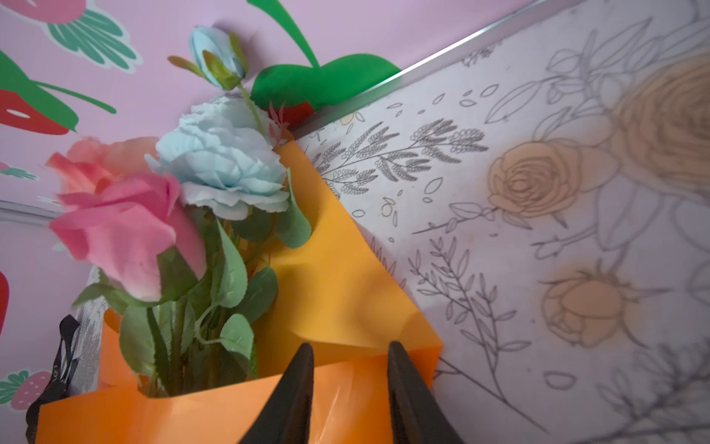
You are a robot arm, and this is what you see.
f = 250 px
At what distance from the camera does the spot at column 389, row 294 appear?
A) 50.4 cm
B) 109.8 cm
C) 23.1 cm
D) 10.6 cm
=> D) 10.6 cm
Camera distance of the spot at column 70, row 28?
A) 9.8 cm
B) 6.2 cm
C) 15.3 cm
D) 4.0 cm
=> C) 15.3 cm
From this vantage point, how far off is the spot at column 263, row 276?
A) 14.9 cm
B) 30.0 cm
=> A) 14.9 cm
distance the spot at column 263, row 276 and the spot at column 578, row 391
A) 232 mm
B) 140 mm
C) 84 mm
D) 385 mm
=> B) 140 mm
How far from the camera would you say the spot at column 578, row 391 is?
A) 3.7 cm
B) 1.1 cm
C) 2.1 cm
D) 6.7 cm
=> D) 6.7 cm
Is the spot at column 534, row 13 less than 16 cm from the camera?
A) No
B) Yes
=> B) Yes
